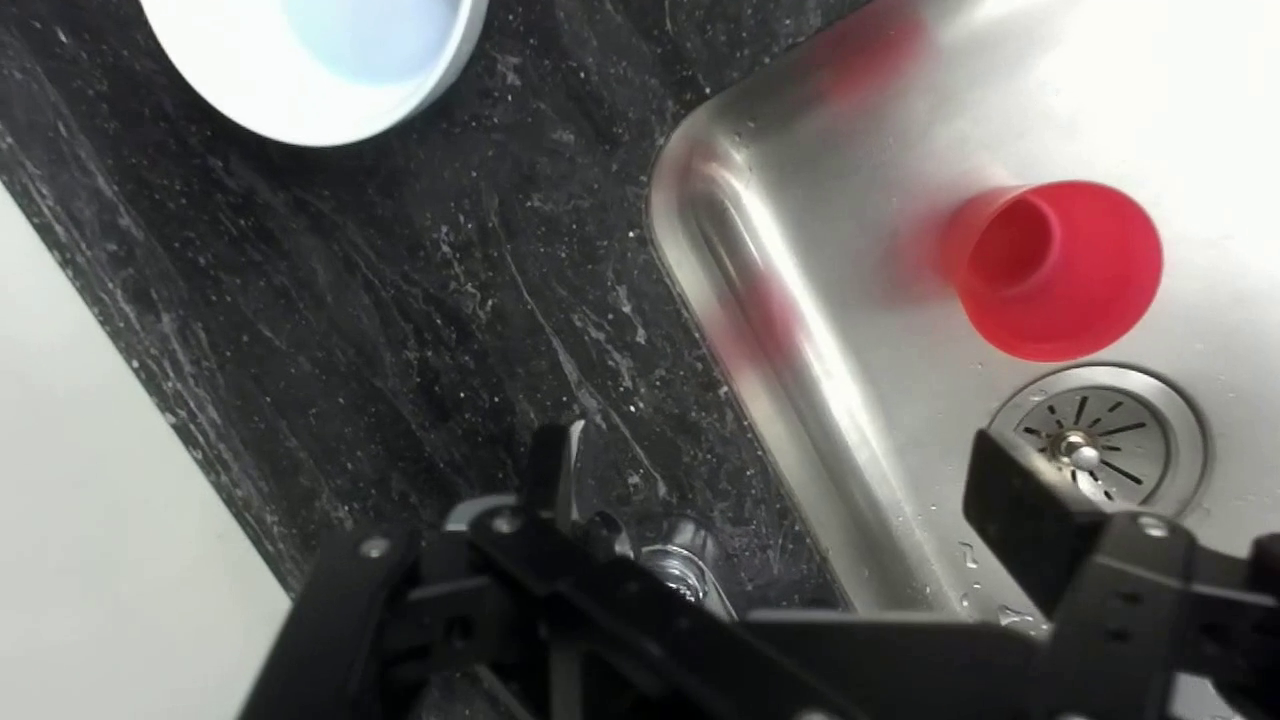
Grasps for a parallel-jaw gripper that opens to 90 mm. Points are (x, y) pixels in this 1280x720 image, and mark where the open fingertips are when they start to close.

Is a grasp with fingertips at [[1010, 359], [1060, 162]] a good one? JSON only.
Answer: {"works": true}

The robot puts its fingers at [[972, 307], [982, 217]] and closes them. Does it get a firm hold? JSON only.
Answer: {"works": false, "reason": "too_narrow"}

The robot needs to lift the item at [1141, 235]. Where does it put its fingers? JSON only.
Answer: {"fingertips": [[983, 353], [1089, 168]]}

